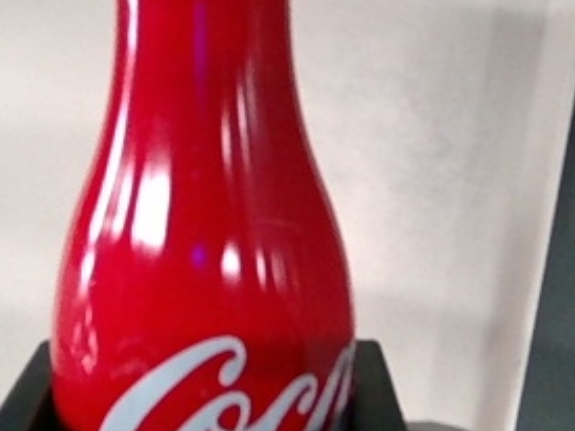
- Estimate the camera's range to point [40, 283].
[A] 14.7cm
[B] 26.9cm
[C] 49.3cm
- B
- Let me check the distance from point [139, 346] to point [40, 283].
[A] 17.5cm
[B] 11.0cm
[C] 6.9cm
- A
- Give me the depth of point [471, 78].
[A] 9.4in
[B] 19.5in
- A
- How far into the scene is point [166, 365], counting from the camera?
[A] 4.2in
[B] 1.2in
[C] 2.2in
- A
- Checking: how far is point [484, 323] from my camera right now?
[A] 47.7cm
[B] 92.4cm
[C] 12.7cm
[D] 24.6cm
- D
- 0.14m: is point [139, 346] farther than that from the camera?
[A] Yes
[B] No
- B
